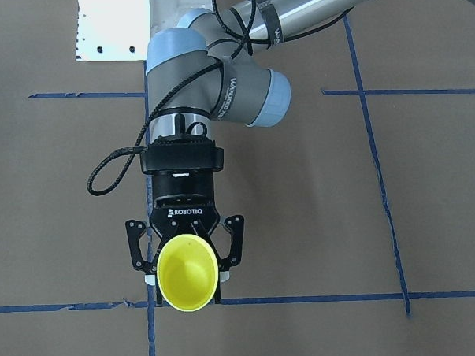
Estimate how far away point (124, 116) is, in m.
0.973
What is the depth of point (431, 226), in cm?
91.3
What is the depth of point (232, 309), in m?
0.838
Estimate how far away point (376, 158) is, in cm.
96.3
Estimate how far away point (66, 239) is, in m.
0.876
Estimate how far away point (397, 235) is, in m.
0.901
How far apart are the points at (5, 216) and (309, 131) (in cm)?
54.9
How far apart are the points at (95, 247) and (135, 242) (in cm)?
24.6
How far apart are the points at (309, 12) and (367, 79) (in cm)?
30.5
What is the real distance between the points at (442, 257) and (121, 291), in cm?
52.2
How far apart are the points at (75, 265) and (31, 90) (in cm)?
35.4
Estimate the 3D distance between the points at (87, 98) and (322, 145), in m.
0.433
